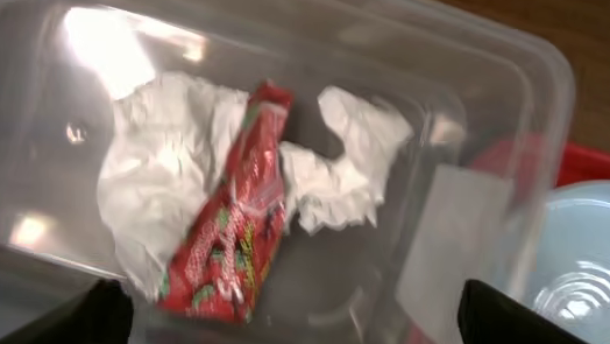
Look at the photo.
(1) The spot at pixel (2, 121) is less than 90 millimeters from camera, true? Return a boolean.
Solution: false
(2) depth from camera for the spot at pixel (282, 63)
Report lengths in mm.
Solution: 227 millimeters
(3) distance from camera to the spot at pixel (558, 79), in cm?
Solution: 13.8 centimeters
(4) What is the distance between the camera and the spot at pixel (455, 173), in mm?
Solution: 196 millimeters
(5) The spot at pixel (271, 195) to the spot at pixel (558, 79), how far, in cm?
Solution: 14.1 centimeters
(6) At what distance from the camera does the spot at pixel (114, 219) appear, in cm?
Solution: 20.8 centimeters
